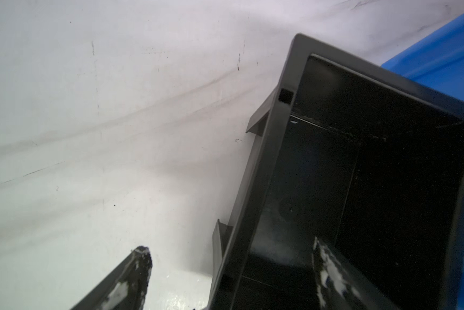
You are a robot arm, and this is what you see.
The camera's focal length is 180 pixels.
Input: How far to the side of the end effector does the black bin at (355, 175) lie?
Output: 4.9 in to the right, more or less.
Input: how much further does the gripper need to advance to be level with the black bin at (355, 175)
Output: 3.0 in ahead.
